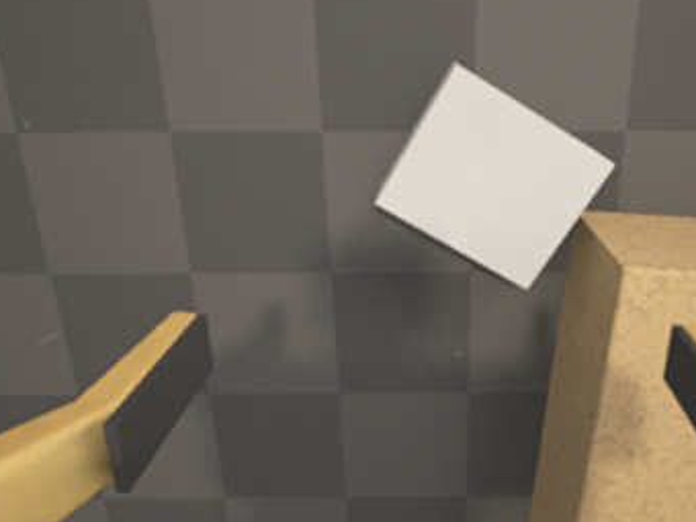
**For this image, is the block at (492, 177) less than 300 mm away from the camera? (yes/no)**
Yes

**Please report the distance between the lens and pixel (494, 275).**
The depth is 221 mm.

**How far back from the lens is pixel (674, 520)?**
181 mm from the camera.

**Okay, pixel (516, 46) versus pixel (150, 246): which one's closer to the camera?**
Going with pixel (516, 46).

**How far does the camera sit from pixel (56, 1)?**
Close to 207 mm.

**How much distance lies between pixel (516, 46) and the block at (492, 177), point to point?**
About 47 mm.

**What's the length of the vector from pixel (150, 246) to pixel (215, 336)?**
Roughly 43 mm in a straight line.

